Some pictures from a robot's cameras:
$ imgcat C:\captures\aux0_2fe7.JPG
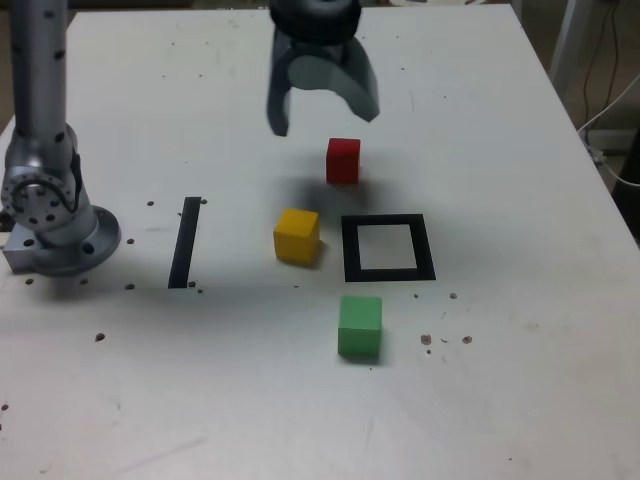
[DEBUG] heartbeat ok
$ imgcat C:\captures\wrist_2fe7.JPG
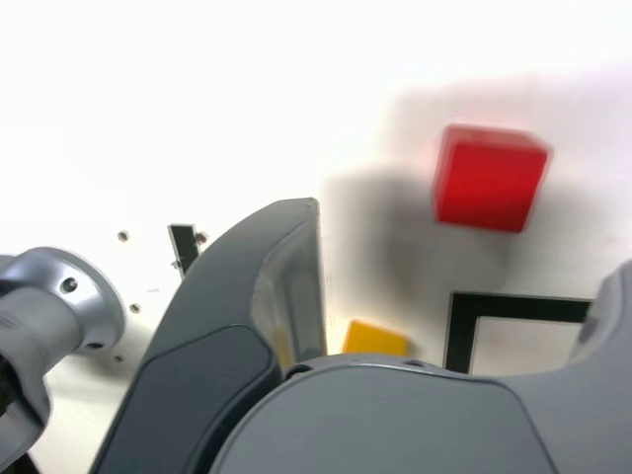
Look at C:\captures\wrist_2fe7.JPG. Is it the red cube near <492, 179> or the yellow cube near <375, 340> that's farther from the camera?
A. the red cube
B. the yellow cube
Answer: B. the yellow cube
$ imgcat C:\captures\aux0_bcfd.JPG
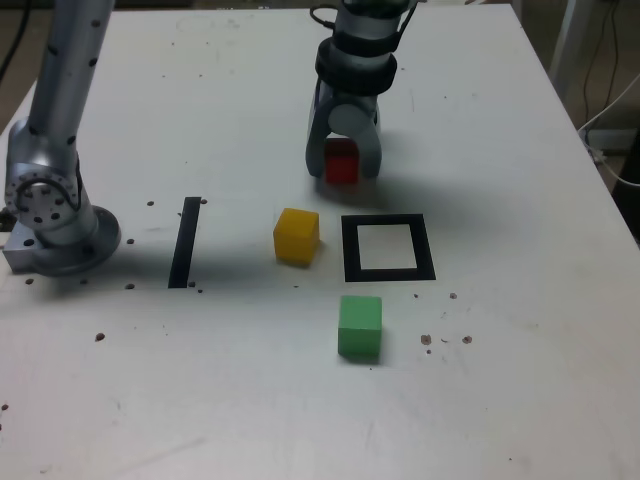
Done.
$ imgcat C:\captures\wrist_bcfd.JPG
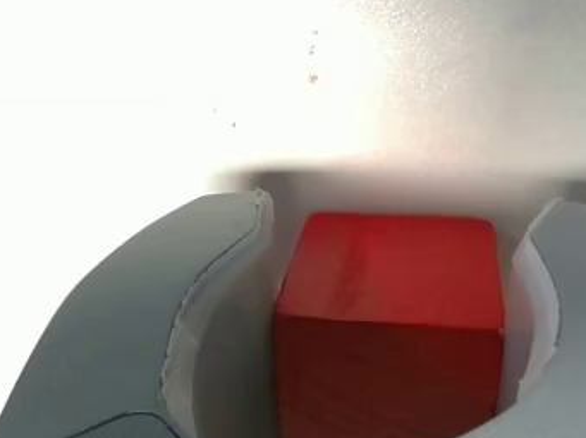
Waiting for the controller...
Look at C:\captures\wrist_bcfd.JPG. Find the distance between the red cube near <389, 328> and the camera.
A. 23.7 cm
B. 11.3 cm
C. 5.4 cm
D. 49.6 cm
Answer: B. 11.3 cm
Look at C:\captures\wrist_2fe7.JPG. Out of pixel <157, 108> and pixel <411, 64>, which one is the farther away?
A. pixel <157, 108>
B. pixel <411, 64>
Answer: A. pixel <157, 108>
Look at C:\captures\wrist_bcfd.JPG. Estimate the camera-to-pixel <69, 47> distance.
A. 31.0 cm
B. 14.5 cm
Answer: B. 14.5 cm
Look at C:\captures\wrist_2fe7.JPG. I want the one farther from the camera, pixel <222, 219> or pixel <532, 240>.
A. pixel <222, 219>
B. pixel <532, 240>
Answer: A. pixel <222, 219>
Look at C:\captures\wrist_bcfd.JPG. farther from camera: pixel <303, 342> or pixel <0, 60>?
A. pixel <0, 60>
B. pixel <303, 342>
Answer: A. pixel <0, 60>
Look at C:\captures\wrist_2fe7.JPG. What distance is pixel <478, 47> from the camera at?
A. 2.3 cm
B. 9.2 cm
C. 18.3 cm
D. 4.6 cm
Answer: C. 18.3 cm
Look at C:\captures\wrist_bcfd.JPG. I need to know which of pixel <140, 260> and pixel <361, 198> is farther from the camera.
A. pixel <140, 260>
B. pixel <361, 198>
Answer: B. pixel <361, 198>
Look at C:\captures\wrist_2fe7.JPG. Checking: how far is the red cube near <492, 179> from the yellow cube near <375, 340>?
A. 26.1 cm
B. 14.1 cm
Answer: B. 14.1 cm
